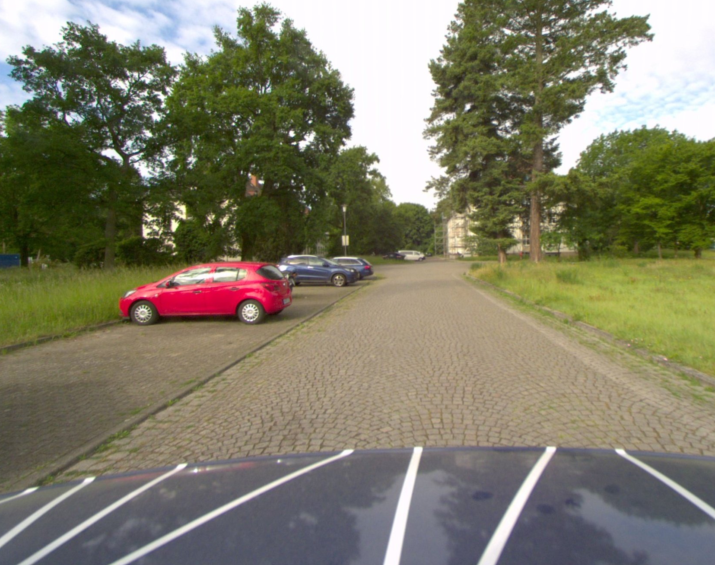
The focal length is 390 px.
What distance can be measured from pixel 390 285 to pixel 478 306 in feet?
28.4

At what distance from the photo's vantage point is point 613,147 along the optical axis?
4566 centimetres

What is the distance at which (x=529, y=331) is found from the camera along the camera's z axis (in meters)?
7.74

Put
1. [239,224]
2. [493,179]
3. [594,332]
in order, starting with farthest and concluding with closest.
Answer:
[239,224] > [493,179] > [594,332]

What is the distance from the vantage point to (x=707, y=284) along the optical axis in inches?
524

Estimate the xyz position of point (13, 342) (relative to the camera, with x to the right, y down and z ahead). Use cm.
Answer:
(-624, 106, 858)

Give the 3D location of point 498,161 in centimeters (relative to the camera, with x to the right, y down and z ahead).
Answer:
(1124, -956, 2907)

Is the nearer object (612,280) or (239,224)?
(612,280)

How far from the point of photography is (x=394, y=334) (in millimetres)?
8129

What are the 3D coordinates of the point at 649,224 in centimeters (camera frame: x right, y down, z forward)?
(2610, -505, 3103)

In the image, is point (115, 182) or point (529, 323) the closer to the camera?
point (529, 323)

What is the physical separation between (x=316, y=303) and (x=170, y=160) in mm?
28545

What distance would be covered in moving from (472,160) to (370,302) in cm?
1855

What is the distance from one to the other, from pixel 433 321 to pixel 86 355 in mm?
6780

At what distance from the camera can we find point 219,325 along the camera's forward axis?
10608 mm

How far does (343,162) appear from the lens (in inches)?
1577

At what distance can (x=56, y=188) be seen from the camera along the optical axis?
3353cm

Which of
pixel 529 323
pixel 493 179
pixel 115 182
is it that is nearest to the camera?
pixel 529 323

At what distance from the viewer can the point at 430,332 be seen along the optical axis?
26.8ft

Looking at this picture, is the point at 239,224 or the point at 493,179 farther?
the point at 239,224

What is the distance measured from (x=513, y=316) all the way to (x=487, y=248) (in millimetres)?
49978

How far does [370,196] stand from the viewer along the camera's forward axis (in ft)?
252

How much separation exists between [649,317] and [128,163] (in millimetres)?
33913
